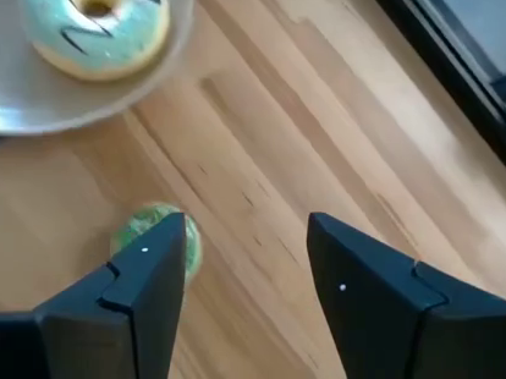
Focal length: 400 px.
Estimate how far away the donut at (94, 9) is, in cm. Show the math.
Physical span ≈ 8.0 cm
Opposite edges: (23, 9), (168, 9)
Apparent span = 168 − 23 = 145 px
Distance = focal length × physical span ÷ apparent span = 400 × 8.0 ÷ 145 = 22.1 cm
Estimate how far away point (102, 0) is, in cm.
23.4
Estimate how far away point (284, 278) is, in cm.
26.0
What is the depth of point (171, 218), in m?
0.102
